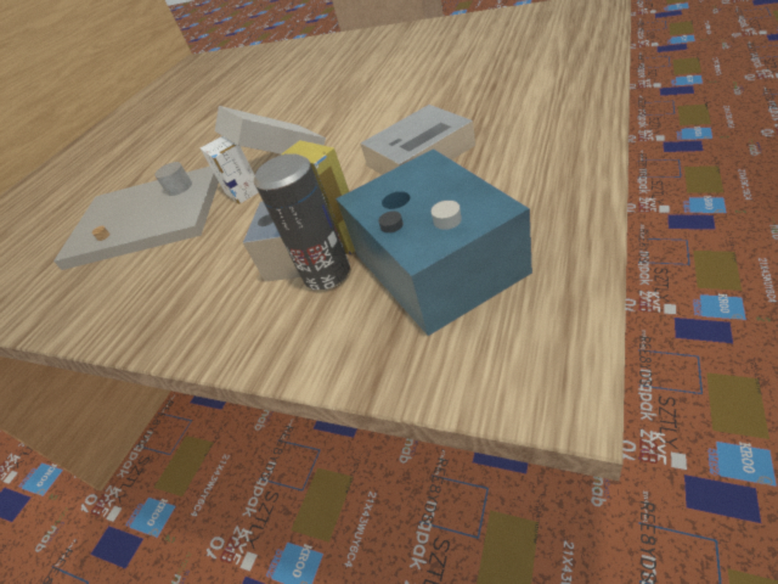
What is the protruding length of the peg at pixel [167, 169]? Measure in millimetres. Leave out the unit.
31
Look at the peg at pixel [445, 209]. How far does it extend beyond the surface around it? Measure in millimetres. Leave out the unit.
12
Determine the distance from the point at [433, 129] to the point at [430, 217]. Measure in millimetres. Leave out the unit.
247
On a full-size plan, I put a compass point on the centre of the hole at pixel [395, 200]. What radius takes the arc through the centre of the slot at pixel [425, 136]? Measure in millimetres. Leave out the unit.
188
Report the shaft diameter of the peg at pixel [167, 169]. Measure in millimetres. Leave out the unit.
39
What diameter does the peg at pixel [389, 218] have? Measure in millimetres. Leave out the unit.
21
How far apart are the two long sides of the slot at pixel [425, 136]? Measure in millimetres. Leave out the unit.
22
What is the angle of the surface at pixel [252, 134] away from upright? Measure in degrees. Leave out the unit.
0
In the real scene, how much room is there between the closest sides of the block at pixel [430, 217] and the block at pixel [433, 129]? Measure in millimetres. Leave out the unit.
69
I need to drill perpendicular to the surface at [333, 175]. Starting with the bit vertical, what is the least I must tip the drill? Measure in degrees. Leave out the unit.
90
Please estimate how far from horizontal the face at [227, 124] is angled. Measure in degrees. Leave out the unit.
52
